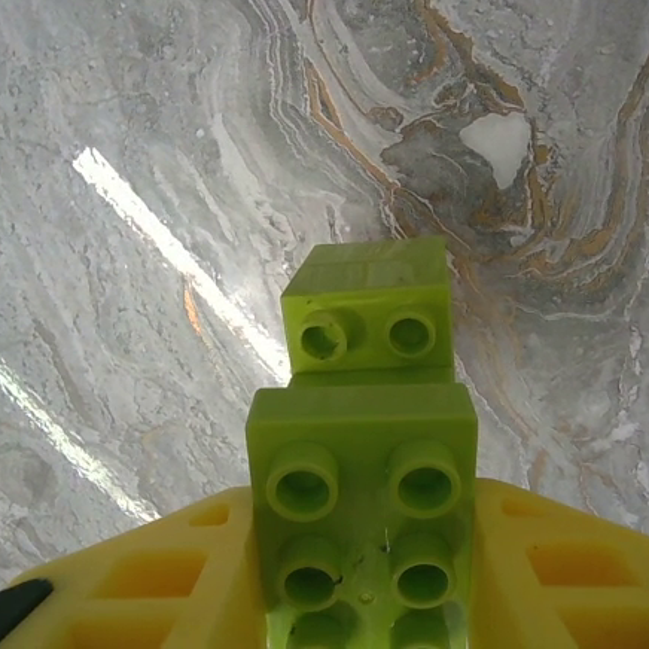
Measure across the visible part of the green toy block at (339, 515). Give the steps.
Actual size ≈ 3.0 cm
Opposite edges: (255, 515), (472, 515)
Size in the image = 472 - 255 = 217 px
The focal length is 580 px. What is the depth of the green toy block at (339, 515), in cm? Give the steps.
Depth = focal length * actual size / size in the image = 580 * 3.0 / 217 = 8.0 cm
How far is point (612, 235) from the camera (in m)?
0.173
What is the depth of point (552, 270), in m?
0.179
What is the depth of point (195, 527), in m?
0.075
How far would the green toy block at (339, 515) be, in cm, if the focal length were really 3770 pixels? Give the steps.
Depth = focal length * actual size / size in the image = 3770 * 3.0 / 217 = 52.1 cm
